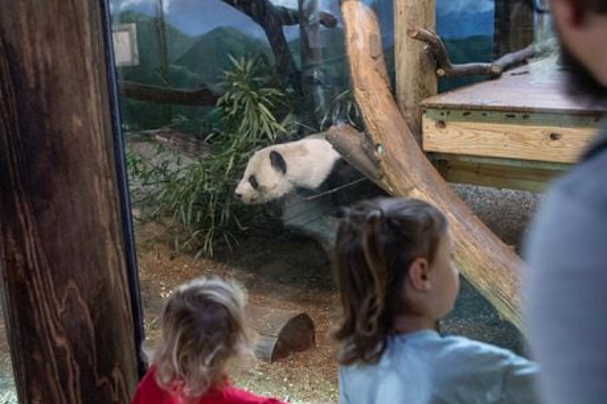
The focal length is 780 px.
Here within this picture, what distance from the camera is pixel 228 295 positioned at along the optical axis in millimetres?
1332

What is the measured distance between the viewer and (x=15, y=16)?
1.40 metres

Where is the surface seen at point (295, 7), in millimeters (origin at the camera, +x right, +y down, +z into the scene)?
(-20, -486, 1945)

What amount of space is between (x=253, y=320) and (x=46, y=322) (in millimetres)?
748

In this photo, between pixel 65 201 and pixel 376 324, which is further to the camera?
pixel 65 201

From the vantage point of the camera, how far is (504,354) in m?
0.98

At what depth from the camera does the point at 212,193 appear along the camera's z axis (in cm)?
225

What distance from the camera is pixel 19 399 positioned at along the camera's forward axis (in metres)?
1.68

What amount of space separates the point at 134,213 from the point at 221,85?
1.62 ft

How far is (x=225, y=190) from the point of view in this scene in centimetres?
224

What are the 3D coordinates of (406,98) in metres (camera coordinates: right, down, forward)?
(0.26, -0.26, 2.01)

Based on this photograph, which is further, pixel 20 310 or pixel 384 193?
pixel 384 193

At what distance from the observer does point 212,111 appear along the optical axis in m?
2.19

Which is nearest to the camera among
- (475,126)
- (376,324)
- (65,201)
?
(376,324)

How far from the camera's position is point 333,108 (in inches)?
83.9

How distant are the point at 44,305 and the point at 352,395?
727mm

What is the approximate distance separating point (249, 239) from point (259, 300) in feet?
0.58

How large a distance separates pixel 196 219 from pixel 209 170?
0.15 m

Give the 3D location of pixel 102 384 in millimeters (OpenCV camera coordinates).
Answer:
(-421, 385, 1625)

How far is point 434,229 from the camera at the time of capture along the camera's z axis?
3.45 ft

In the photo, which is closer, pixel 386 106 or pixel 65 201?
pixel 65 201

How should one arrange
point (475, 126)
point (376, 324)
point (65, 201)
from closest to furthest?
point (376, 324) → point (65, 201) → point (475, 126)

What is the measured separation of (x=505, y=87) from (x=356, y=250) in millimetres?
869
